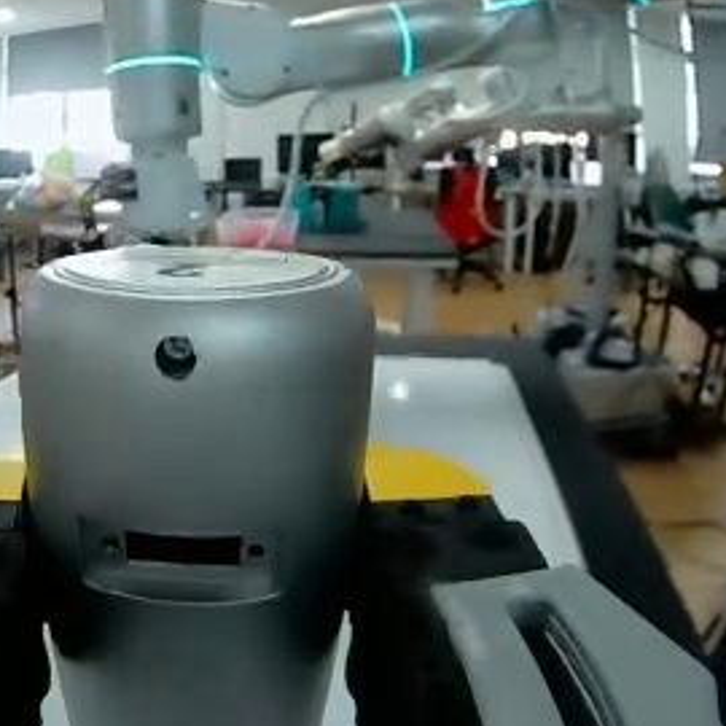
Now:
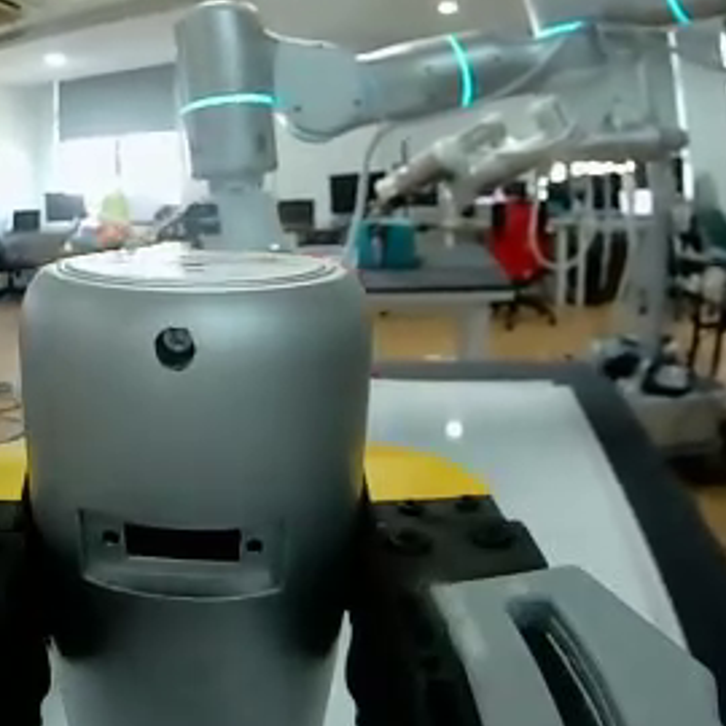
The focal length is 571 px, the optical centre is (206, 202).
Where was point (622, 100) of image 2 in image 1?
[576, 73]
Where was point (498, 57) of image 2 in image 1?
[443, 28]
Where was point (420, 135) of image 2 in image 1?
[367, 99]
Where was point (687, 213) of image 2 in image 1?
[637, 187]
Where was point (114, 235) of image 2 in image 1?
[55, 194]
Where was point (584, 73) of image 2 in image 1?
[535, 48]
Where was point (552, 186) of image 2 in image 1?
[502, 153]
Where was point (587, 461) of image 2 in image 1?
[525, 446]
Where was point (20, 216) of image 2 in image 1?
out of view
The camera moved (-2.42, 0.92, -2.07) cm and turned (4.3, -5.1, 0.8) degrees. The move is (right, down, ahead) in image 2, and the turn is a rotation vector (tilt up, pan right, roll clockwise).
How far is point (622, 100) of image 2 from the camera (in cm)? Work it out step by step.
Match in image 1: (576, 73)
Lens distortion: too large to triangulate
Depth ≈ 180.7 cm
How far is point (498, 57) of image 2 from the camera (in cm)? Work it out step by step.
Match in image 1: (443, 28)
Lens distortion: too large to triangulate
Depth ≈ 61.9 cm
